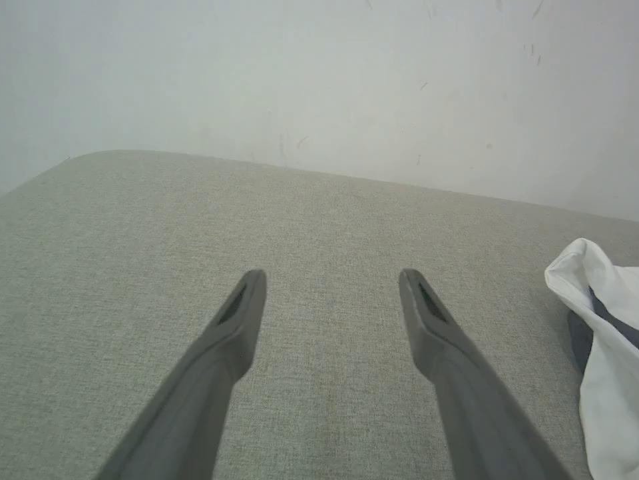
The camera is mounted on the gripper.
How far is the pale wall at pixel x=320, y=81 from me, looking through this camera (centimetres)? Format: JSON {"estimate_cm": 56.3}
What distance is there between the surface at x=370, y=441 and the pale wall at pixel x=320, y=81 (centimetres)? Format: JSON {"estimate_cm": 54.4}
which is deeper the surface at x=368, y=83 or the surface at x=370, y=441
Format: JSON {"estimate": "surface at x=368, y=83"}
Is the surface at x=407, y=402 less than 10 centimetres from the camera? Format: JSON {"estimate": false}
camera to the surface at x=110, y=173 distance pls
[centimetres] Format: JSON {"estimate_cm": 42.2}
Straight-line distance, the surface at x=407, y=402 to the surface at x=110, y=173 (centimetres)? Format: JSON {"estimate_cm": 42.7}
